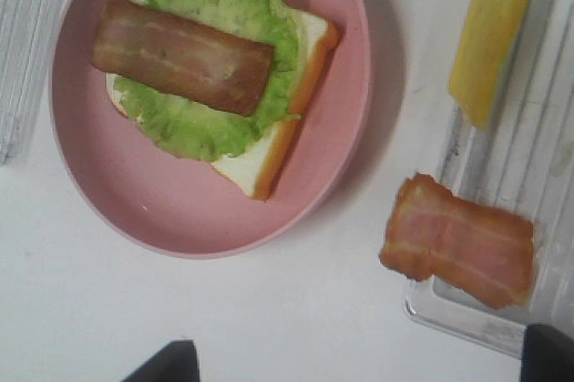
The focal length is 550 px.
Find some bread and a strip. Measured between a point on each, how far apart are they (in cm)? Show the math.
Bread: pixel (253, 169), depth ≈ 30.8 cm
Strip: pixel (181, 57), depth ≈ 31.1 cm
Gap in the image plane ≈ 7.5 cm
Depth gap = 31.1 - 30.8 = 0.3 cm
Total distance = sqrt(gap in the image plane^2 + depth gap^2) = sqrt(7.5^2 + 0.3^2) = 7.5 cm
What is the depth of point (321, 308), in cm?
32.2
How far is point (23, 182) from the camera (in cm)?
37.9
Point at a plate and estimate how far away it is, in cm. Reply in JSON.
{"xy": [168, 203], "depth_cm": 34.2}
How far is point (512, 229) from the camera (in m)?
0.28
